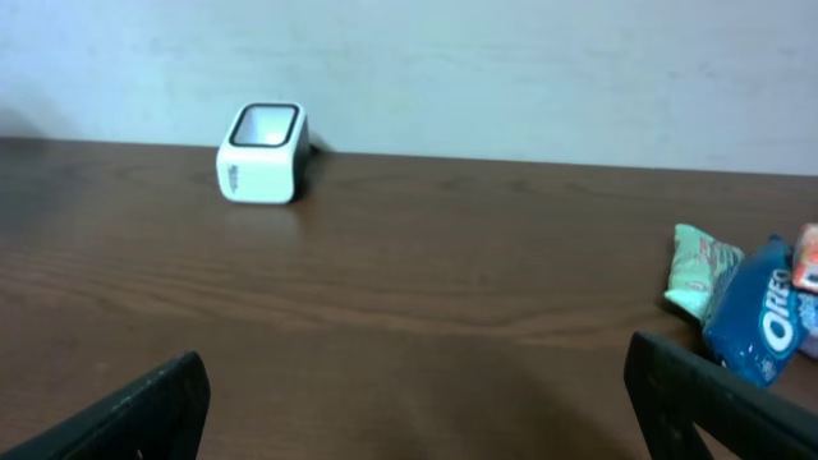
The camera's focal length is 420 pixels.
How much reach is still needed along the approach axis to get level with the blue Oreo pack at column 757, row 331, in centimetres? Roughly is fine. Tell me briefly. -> Around 15 cm to go.
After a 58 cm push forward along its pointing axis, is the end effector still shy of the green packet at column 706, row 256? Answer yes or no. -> No.
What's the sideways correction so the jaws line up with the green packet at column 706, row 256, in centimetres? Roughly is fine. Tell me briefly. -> From here, 26 cm to the right.
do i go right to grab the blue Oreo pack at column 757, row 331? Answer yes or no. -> Yes.
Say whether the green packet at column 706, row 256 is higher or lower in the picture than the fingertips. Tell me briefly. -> The green packet at column 706, row 256 is higher in the picture.
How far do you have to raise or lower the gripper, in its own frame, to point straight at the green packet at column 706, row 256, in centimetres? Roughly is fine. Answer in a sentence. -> The up/down move of the end effector in its own frame that lines it up with the green packet at column 706, row 256 is 10 cm down.
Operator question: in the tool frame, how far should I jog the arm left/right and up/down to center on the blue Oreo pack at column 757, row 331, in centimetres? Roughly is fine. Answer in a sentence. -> Move the gripper 23 cm to the right and 11 cm down.
